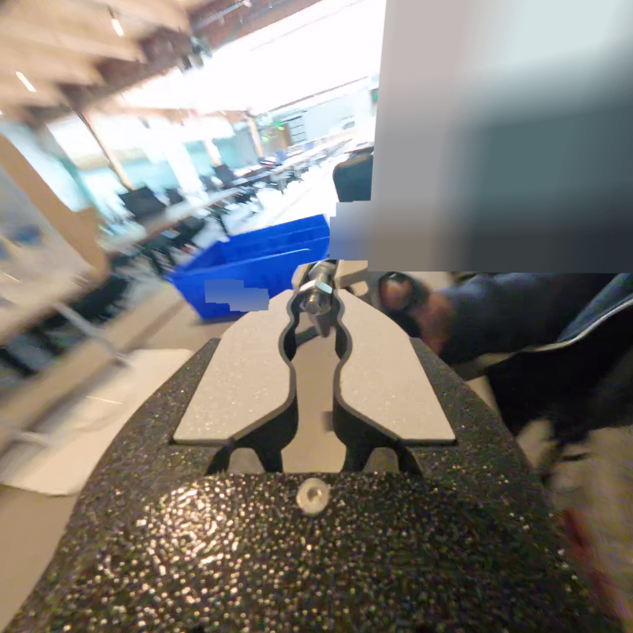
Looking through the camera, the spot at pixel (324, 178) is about seventy-three inches away.
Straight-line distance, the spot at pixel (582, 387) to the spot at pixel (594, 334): two inches.
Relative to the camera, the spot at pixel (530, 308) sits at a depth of eleven inches.
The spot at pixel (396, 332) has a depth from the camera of four inches.
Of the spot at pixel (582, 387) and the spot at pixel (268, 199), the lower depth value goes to the spot at pixel (582, 387).
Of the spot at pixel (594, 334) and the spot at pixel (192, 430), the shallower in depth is the spot at pixel (192, 430).
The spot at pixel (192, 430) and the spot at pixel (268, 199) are two hundred eight inches apart.
